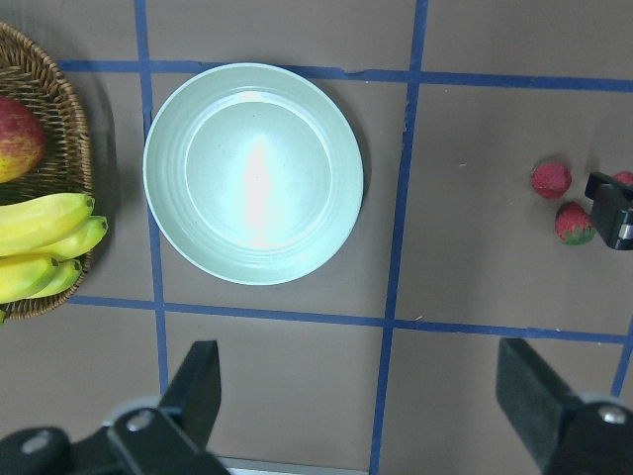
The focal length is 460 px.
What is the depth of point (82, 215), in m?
0.372
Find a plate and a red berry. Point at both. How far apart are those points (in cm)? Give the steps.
Plate: pixel (253, 167), depth ≈ 42.9 cm
Red berry: pixel (550, 177), depth ≈ 39.2 cm
Gap across the image ≈ 25.8 cm
Depth gap = 42.9 - 39.2 = 3.7 cm
Straight-line distance = sqrt(gap across the image^2 + depth gap^2) = sqrt(25.8^2 + 3.7^2) = 26.1 cm
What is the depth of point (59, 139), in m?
0.434
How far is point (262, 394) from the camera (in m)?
0.511
